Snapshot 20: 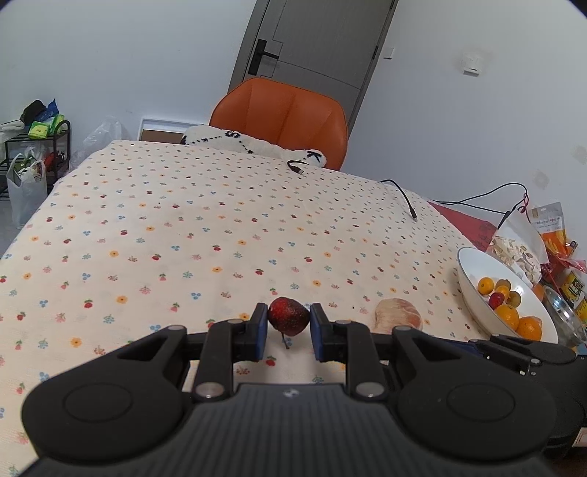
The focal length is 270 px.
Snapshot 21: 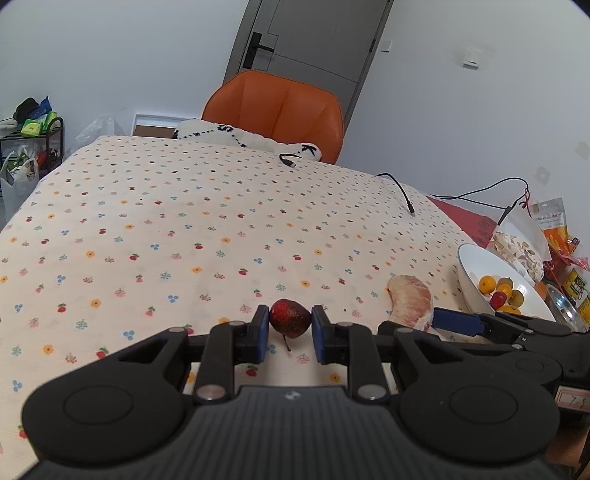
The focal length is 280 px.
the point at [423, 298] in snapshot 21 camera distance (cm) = 22.7
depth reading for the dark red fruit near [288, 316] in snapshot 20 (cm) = 14.7
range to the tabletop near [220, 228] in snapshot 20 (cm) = 27.1
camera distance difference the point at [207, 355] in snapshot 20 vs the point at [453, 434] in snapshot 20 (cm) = 3.8
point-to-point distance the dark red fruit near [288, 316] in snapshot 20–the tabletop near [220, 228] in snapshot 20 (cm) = 15.3
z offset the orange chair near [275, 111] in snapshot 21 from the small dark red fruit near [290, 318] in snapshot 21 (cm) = 73.1
